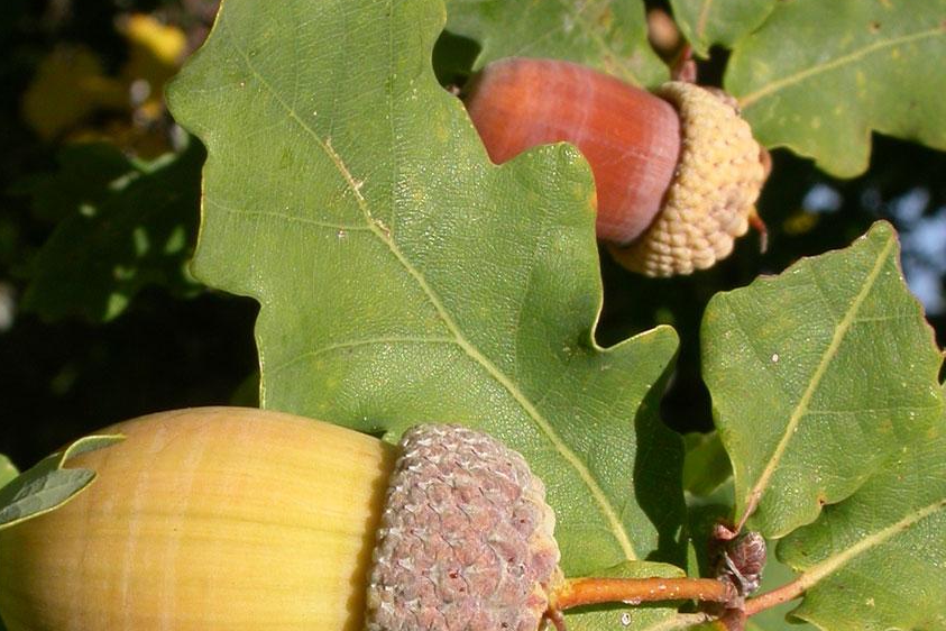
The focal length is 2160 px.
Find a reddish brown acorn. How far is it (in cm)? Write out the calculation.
Location: (634, 155)
Edges: (477, 75), (750, 219)
Apparent size = sqrt((750 - 477)^2 + (219 - 75)^2) = 309 px
Physical size ≈ 2.5 cm
Depth = focal length * physical size / apparent size = 2160 * 2.5 / 309 = 17.5 cm
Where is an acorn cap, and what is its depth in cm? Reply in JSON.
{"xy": [456, 588], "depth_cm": 13.8}
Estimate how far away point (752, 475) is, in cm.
15.3
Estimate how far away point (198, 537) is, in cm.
13.9
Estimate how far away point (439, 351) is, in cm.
15.6
